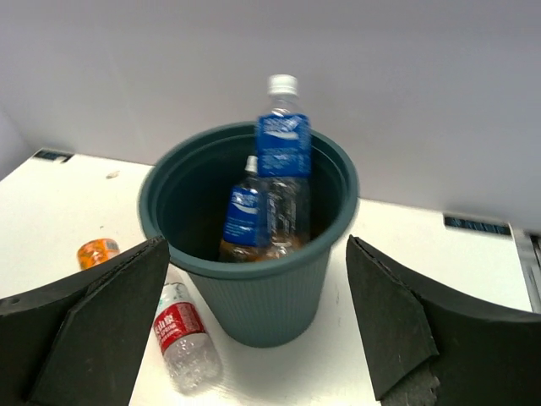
I need to know which of the bin at <254, 296> and the surface at <182, 66> is farther from the camera. surface at <182, 66>
Estimate how far from the lens the surface at <329, 328> is. [mm] A rough figure will do. Just the number. 482
What is the direct line distance between the bin at <254, 296> and the surface at <182, 66> in mm? A rough figure will do. Just the number. 440
Estimate the distance from the camera to the surface at <249, 210>. [mm] A rough figure will do. Just the number. 409
Along the viewing direction, how far away is the surface at <218, 49> in mm? A rough figure will do. Just the number. 533
I need to know which is nearer the camera, the surface at <152, 68> or the surface at <80, 312>. surface at <80, 312>
